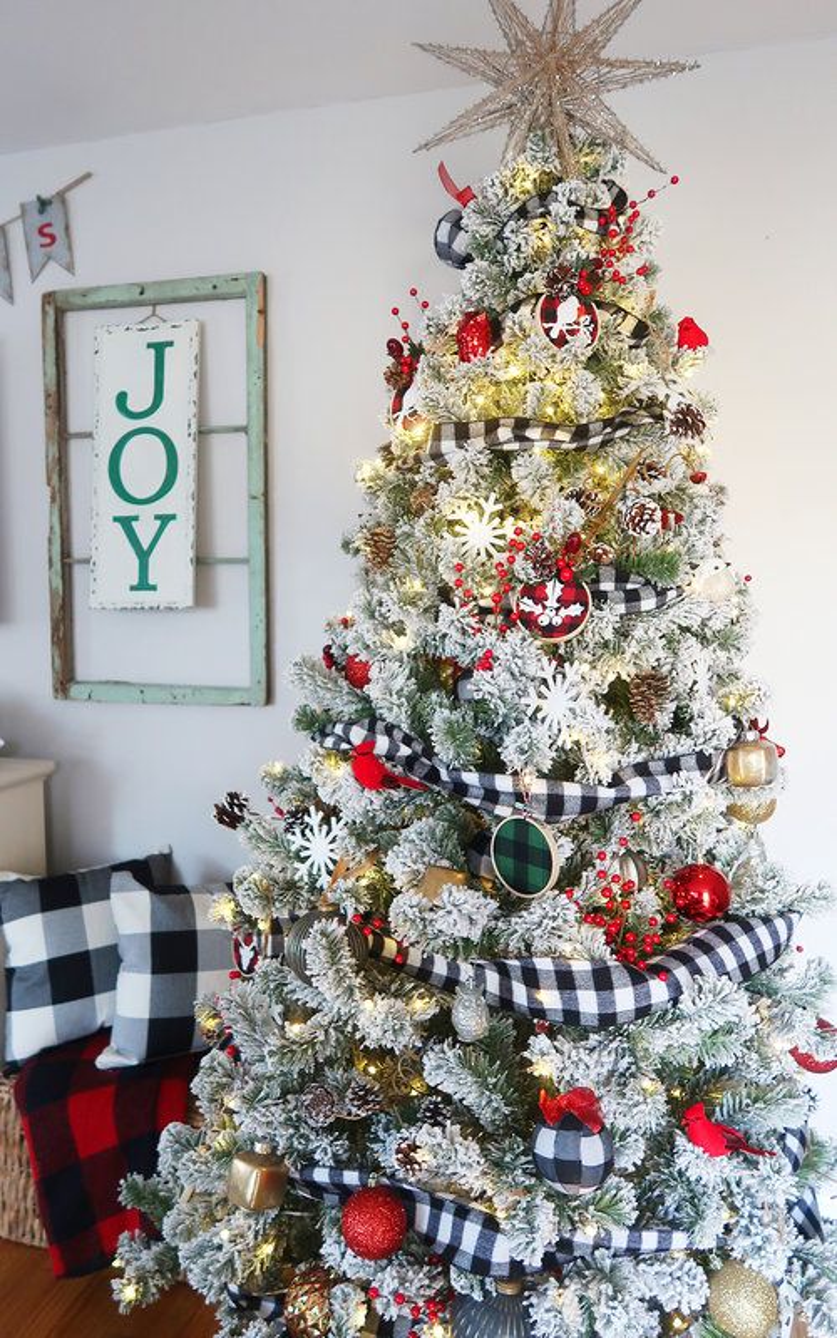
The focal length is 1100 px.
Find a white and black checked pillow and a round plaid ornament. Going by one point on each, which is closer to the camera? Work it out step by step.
White and black checked pillow: pixel (163, 968), depth ≈ 237.2 cm
Round plaid ornament: pixel (573, 1142), depth ≈ 140.4 cm
Depths: 140.4 < 237.2
Answer: round plaid ornament
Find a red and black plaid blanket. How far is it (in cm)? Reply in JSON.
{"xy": [92, 1142], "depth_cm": 222.3}
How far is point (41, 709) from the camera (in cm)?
287.0
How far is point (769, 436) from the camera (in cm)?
229.4
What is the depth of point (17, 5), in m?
2.102
